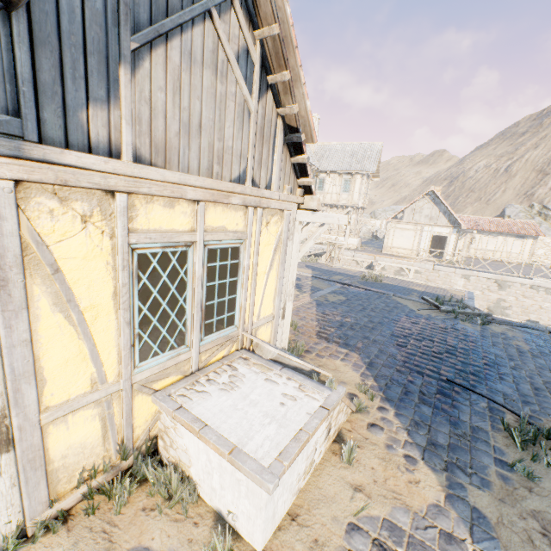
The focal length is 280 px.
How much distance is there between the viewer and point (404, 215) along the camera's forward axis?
80.7 ft

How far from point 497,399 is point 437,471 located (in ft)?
8.20

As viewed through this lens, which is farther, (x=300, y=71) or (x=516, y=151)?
(x=516, y=151)

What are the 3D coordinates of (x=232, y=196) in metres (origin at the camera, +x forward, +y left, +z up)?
(3.38, 0.53, 0.97)

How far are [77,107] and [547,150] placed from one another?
298 ft

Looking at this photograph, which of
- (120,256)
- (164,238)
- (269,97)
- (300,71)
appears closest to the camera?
(120,256)

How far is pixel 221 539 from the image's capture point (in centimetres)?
242

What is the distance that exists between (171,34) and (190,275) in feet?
7.42

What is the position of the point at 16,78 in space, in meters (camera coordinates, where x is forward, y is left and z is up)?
(1.73, 1.63, 1.24)

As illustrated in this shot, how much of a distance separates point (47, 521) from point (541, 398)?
24.0ft

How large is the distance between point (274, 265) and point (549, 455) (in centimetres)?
463

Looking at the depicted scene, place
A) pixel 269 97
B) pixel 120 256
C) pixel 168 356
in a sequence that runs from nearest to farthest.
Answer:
1. pixel 120 256
2. pixel 168 356
3. pixel 269 97

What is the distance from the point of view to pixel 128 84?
7.32 ft

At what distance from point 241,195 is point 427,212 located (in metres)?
24.8

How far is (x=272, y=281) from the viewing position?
15.2 feet

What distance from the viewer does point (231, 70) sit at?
3.07 meters

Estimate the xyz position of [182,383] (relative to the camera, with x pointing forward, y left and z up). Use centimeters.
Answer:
(323, 109, -127)

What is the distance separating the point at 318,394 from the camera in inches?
131

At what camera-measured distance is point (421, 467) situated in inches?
132

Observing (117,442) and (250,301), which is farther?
(250,301)

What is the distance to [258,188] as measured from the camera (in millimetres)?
3869

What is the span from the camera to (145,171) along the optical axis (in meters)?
2.47

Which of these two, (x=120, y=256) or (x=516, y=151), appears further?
(x=516, y=151)
